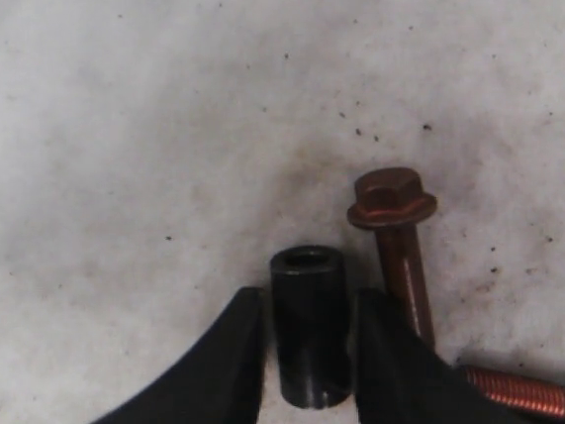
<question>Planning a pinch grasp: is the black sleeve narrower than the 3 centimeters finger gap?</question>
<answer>yes</answer>
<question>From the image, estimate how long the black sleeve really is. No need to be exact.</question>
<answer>4 centimeters or so.</answer>
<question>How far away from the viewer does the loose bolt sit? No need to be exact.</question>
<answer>I'd say 11 centimeters.</answer>
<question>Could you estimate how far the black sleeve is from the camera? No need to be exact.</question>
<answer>It's 11 centimeters away.</answer>
